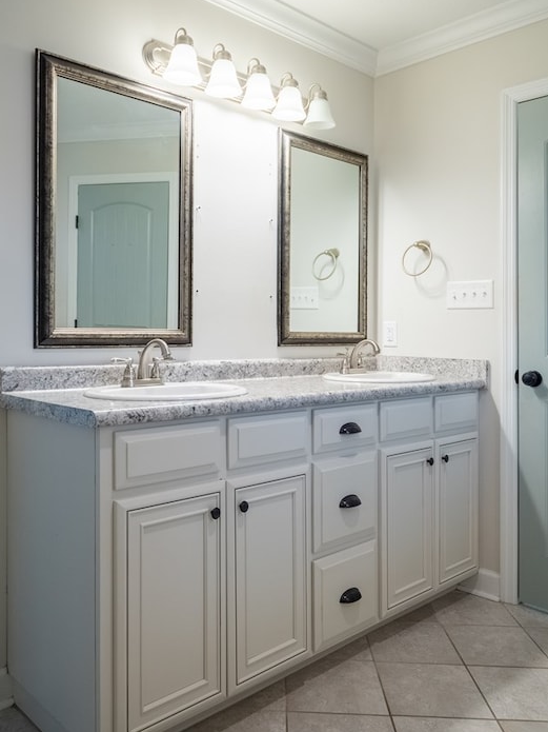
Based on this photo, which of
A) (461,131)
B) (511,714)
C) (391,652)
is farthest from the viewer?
(461,131)

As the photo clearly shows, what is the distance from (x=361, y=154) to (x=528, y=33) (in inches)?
32.3

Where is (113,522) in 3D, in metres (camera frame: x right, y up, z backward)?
(-0.37, -0.36, -1.44)

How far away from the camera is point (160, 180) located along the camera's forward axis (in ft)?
6.98

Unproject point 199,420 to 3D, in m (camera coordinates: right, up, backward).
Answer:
(-0.19, -0.14, -1.60)

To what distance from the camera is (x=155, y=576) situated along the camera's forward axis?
1.52m

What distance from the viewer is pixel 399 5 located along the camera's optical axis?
7.89 feet

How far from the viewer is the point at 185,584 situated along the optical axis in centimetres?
157

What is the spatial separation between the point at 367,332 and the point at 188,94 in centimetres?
131

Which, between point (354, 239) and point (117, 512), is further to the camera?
point (354, 239)

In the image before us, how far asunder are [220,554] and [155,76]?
157 cm

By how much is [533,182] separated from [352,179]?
793 millimetres

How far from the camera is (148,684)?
1.51 m

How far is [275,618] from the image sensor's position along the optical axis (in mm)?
1794

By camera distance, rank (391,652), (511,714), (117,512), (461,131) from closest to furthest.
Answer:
(117,512), (511,714), (391,652), (461,131)

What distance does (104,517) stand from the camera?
142cm

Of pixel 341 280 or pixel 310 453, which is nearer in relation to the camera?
pixel 310 453

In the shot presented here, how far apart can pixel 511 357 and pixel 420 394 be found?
50 centimetres

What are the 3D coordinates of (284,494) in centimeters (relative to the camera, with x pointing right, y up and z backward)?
(3, -37, -181)

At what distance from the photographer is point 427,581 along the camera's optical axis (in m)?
2.32

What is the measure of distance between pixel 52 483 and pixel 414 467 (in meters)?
1.25

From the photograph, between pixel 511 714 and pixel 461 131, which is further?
pixel 461 131

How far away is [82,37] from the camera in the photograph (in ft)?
6.25
